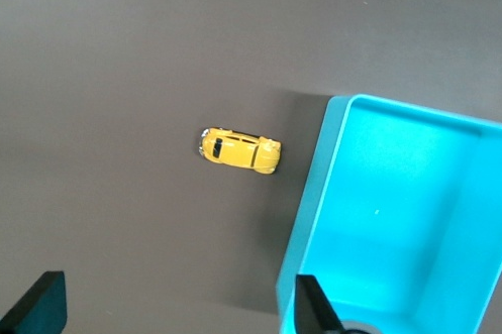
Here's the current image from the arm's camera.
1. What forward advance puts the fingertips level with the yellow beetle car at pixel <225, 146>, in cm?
35 centimetres.
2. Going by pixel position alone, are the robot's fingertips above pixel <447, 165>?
No.
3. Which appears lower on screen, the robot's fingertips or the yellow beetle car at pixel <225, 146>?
The robot's fingertips.
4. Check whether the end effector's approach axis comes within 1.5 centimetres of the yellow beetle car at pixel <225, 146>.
No.
